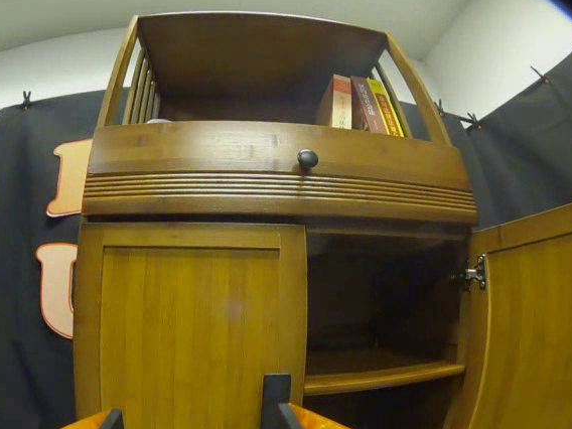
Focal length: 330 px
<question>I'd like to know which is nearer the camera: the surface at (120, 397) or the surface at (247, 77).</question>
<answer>surface at (120, 397)</answer>
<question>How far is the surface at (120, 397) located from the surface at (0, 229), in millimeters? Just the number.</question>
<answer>841</answer>
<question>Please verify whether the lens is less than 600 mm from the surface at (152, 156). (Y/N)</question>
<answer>Y.</answer>
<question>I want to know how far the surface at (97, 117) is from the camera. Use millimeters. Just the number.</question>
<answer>926</answer>
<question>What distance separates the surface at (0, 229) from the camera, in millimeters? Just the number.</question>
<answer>707</answer>
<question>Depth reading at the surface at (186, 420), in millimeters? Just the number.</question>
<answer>287</answer>
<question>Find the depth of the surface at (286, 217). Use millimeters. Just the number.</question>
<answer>391</answer>
